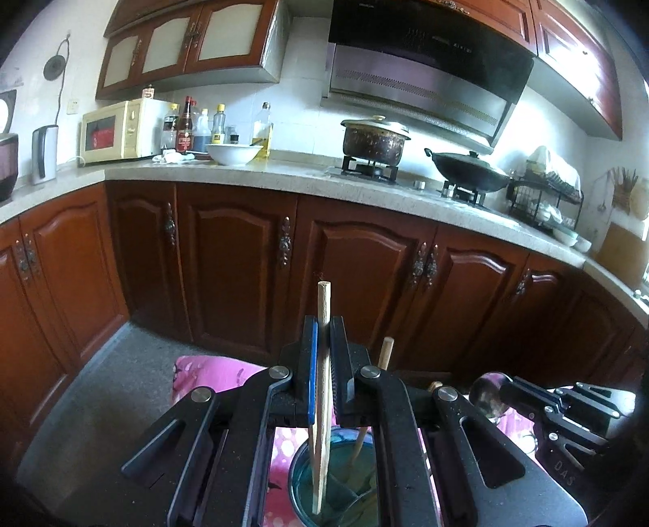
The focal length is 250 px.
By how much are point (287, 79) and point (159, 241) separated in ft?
3.037

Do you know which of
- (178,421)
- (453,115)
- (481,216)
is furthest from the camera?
(453,115)

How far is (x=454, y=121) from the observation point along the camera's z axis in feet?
2.977

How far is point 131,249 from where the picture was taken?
770 millimetres

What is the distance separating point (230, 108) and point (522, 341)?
5.796 feet

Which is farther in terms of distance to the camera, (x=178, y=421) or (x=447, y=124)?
(x=447, y=124)

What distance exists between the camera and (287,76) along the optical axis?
0.939 metres

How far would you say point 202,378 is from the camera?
31.7cm

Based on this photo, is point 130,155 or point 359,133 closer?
point 359,133

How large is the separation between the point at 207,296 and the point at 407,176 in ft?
3.311

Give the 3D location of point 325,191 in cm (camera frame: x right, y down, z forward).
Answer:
(1.0, -18.7, 62.1)

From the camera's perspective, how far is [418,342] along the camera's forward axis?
827 millimetres

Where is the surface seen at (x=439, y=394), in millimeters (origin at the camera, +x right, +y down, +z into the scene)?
(37, 40, 64)

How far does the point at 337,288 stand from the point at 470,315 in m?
0.494

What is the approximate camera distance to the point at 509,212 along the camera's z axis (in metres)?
1.080

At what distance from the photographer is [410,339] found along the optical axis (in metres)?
0.823

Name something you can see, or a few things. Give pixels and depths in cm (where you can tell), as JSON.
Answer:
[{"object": "blue-green cup", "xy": [345, 482]}, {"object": "spoon", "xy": [489, 395], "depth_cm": 13.9}, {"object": "pale wooden chopstick", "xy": [323, 389]}]

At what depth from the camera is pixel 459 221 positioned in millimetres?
613
